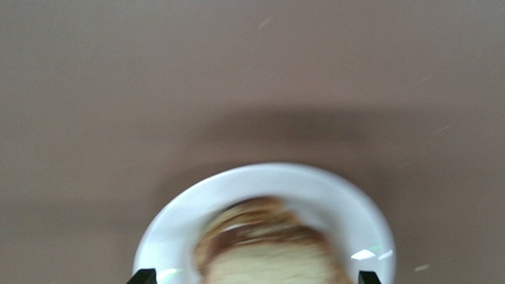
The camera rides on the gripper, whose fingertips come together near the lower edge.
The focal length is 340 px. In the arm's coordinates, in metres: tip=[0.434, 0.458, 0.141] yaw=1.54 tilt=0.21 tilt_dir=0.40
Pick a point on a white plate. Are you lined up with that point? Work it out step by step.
White plate: pixel (264, 190)
Spot straight below the gripper: (255, 185)
Error right in the picture ≈ 0.007 m
Error up in the picture ≈ -0.006 m
Picture right, in the arm's axes = (cos(yaw), sin(yaw)) = (cos(1.54), sin(1.54)) = (0.031, 1.000)
Picture up, in the arm's axes = (-sin(yaw), cos(yaw)) = (-1.000, 0.031)
Move = error right × picture right + error up × picture up = 0.007 × (0.031, 1.000) + (-0.006) × (-1.000, 0.031) = (0.006, 0.007) m
New position = tip + move = (0.434, 0.458) + (0.006, 0.007) = (0.440, 0.465) m
Length of the move = √(0.006² + 0.007²) = 0.009 m
Lined up (within 0.02 m)? 0.009 < 0.02, so yes
